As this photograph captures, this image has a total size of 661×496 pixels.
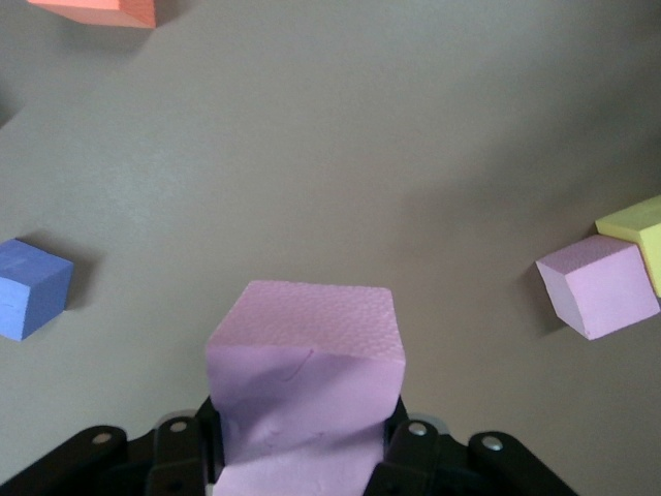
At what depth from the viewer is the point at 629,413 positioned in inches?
16.99

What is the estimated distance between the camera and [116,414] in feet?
1.48

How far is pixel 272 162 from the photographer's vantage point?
0.36 m

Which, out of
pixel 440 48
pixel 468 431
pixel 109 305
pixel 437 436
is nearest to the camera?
pixel 437 436

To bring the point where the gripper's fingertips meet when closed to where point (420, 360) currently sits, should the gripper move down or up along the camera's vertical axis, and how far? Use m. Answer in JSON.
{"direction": "down", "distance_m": 0.050}

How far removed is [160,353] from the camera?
1.393ft

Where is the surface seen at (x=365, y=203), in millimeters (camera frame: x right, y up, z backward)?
(29, 45, -369)

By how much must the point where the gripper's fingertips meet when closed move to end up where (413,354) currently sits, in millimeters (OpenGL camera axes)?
(93, -44, -252)

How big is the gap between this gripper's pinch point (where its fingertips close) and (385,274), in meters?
0.24

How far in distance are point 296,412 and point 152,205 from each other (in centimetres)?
30.9

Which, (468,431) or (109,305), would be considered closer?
(109,305)

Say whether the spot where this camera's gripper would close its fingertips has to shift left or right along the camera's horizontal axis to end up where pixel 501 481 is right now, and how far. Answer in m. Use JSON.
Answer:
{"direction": "right", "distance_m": 0.050}

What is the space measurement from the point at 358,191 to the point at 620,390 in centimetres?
35.2

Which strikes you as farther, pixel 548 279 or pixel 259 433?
pixel 548 279

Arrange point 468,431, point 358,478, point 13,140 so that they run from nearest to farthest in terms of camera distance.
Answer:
point 358,478 → point 13,140 → point 468,431

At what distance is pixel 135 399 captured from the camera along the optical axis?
444 millimetres

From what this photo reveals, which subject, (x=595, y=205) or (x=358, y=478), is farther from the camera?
(x=595, y=205)

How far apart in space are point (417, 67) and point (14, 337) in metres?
0.42

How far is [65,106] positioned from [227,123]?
144mm

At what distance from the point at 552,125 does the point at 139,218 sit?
0.38 metres

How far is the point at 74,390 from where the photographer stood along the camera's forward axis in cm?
44.3

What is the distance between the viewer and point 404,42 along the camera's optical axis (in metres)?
0.33

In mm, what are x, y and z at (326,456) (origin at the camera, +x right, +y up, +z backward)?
(-2, -67, -131)

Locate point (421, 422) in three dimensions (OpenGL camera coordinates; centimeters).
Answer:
(2.6, -5.0, -11.7)

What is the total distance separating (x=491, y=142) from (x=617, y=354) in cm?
26.2

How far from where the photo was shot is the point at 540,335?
0.41m

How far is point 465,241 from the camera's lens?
376 mm
